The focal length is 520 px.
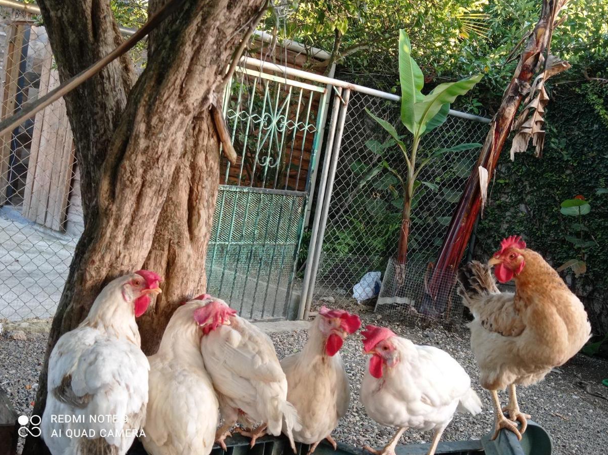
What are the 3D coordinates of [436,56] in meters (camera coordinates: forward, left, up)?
(7.56, -1.93, 2.48)

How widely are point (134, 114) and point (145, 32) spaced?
1.65ft

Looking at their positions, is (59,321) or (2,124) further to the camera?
(59,321)

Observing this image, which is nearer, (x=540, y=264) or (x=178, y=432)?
(x=178, y=432)

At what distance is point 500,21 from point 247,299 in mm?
6280

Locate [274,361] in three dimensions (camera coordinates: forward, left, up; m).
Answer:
(2.24, 0.13, -0.58)

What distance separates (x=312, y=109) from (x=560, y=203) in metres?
3.56

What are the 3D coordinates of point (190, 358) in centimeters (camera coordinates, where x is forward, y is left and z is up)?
(227, 49, -57)

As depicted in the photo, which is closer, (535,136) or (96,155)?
(96,155)

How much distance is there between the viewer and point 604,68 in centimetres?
630

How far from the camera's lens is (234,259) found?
528 cm

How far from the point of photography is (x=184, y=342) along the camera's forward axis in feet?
7.47

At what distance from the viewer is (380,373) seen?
100 inches

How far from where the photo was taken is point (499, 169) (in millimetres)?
7115

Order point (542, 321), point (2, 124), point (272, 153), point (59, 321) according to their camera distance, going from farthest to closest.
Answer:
point (272, 153) → point (542, 321) → point (59, 321) → point (2, 124)

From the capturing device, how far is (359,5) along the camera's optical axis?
499cm

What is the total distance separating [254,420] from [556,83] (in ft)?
19.9

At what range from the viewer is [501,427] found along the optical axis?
118 inches

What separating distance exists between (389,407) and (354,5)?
8.87 ft

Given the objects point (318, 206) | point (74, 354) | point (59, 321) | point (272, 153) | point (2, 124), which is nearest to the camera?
point (2, 124)

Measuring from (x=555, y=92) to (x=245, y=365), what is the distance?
20.1 ft

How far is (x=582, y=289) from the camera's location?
21.3ft

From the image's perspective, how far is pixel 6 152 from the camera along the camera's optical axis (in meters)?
7.20
